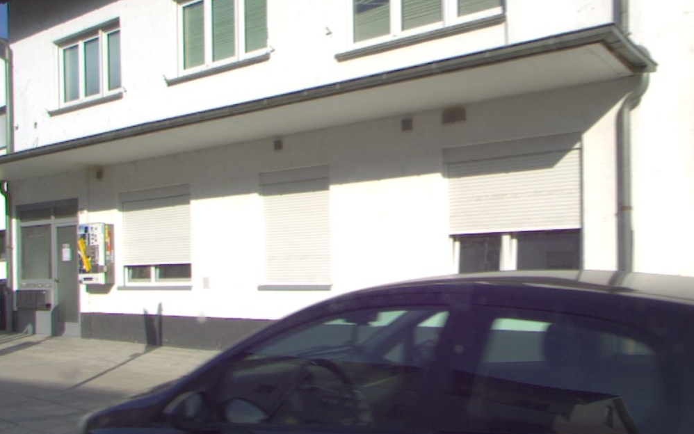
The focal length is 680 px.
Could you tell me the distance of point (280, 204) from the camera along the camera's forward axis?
10.1 meters

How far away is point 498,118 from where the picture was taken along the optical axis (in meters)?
7.83

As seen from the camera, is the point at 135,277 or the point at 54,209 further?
the point at 54,209

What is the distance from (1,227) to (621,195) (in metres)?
15.3

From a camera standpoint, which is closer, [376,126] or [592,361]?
[592,361]

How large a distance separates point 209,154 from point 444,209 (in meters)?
4.37

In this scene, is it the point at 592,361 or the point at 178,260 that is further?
the point at 178,260

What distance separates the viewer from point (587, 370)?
308 centimetres

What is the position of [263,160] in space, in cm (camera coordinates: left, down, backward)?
(120, -79, -1027)

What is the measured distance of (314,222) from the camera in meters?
9.66

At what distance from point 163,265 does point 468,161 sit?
6.04m

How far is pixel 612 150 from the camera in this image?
22.9 ft

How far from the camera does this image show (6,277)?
15.5 m

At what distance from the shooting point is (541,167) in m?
7.55

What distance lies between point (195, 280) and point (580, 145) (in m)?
6.44

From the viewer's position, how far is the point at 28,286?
14344 millimetres

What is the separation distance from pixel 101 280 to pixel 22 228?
11.0 feet

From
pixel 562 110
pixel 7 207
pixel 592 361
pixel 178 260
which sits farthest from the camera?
pixel 7 207

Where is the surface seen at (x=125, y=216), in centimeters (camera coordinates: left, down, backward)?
(385, 2, -1246)

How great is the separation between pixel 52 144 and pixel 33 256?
3.73 meters

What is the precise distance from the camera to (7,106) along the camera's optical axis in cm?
1768

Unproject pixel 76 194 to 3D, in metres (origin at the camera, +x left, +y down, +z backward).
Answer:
(4.96, -0.37, -13.22)

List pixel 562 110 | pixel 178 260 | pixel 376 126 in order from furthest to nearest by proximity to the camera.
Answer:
pixel 178 260 > pixel 376 126 > pixel 562 110
